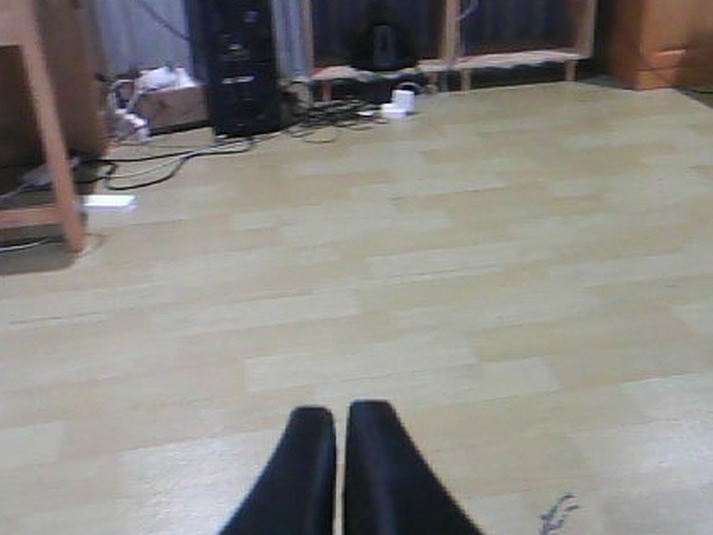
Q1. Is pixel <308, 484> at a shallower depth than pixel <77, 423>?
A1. yep

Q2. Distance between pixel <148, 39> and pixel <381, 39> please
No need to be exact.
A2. 98 centimeters

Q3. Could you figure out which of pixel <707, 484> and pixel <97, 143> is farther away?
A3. pixel <97, 143>

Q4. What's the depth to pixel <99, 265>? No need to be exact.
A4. 218 centimeters

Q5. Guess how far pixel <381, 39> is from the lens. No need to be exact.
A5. 334 centimeters

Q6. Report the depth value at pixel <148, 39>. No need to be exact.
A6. 351 centimeters

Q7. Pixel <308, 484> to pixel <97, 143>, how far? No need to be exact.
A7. 298 centimeters

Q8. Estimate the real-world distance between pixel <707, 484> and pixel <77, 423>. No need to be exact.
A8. 112 centimeters

